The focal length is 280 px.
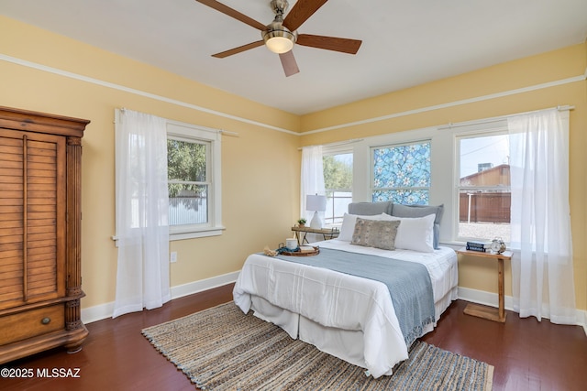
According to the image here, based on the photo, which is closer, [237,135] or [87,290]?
[87,290]

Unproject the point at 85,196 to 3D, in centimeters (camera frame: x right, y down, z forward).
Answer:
(-205, 1, 272)

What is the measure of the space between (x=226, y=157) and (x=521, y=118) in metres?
3.53

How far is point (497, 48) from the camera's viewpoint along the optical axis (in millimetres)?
2768

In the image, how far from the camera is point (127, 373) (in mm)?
1938

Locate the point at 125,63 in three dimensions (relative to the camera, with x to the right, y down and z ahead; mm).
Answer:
(-1818, -1427, 2988)

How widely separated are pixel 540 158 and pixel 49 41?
4855mm

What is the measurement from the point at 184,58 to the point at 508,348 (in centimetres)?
406

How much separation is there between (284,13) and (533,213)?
10.1 feet

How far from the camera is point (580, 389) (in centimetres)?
177

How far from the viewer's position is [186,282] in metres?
3.51

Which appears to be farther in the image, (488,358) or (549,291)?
(549,291)

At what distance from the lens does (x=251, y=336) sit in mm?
2434

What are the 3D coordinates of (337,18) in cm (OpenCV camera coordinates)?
(37, -147, 229)

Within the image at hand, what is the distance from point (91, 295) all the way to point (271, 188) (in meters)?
2.72

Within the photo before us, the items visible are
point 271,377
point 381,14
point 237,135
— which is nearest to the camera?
point 271,377

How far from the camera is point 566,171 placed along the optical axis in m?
2.69

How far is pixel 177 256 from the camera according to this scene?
11.2 ft

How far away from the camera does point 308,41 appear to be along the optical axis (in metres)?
2.12

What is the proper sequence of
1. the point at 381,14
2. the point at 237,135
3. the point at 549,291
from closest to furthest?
the point at 381,14 < the point at 549,291 < the point at 237,135

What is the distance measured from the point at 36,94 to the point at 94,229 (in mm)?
1319

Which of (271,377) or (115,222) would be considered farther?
(115,222)

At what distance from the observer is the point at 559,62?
2781 millimetres
